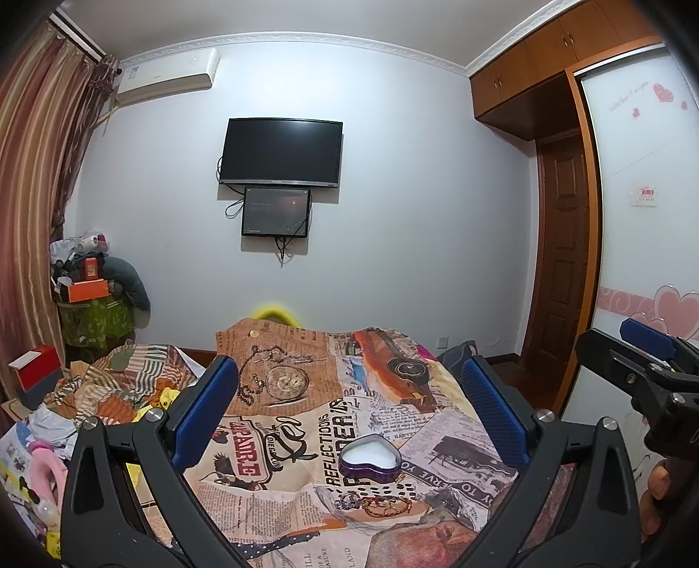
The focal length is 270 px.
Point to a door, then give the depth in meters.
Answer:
(559, 280), 1.614 meters

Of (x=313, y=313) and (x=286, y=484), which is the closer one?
(x=286, y=484)

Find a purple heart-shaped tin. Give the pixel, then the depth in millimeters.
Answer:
(370, 459), 364 millimeters

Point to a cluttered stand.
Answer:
(94, 302)

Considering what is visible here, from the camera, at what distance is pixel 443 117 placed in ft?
5.378

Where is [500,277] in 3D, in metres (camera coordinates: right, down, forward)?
(1.197, -0.032, 1.915)

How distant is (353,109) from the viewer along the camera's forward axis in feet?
4.995

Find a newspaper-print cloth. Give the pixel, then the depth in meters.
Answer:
(306, 420), 0.520 meters

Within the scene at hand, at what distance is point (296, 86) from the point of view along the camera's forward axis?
1.426m

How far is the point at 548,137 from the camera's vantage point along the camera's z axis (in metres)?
1.537

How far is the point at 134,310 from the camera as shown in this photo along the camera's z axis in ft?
4.591

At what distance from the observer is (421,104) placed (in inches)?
62.88

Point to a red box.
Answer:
[33, 367]

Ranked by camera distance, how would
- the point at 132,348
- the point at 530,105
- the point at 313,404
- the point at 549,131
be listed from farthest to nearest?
the point at 549,131 → the point at 530,105 → the point at 132,348 → the point at 313,404

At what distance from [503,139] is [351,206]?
4.874ft

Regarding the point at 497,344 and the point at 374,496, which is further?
the point at 497,344

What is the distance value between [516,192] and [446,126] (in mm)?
809

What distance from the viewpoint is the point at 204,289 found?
1.506 m

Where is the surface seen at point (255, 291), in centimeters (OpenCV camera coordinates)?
(-57.8, 5.8, 157.6)

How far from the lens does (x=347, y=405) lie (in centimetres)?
58.0

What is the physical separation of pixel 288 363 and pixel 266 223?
93.7cm

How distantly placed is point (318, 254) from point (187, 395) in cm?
156.2

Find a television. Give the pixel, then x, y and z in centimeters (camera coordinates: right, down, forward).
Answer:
(281, 152), at (-40.7, -76.2, 141.8)
